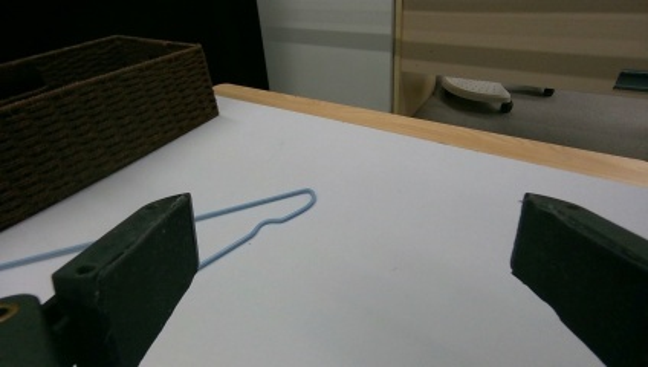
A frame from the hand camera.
What distance is there between the point at (139, 233) and the point at (243, 182)?
A) 100.5cm
B) 59.4cm
C) 35.1cm
C) 35.1cm
What distance is there between the point at (561, 43) and the point at (473, 42)?
A) 17.2cm
B) 28.7cm
B) 28.7cm
What distance is there between the point at (552, 129) and the point at (178, 28)?
A) 56.1cm
B) 163.6cm
C) 279.4cm
D) 95.8cm
B) 163.6cm
The point at (552, 129) — depth?
A) 275.9cm
B) 154.2cm
C) 48.2cm
D) 86.2cm
B) 154.2cm
Is the camera closer to the point at (178, 28) than to the point at (300, 172)?
A) Yes
B) No
B) No
Is the separation between the point at (243, 182) and the camera under 19cm?
A) No
B) Yes
A) No
Estimate depth: the point at (473, 42).
A) 127.3cm
B) 71.2cm
C) 227.8cm
D) 407.5cm
A) 127.3cm
I'm checking: the point at (561, 43) further than 300cm from the camera?
A) No
B) Yes
A) No
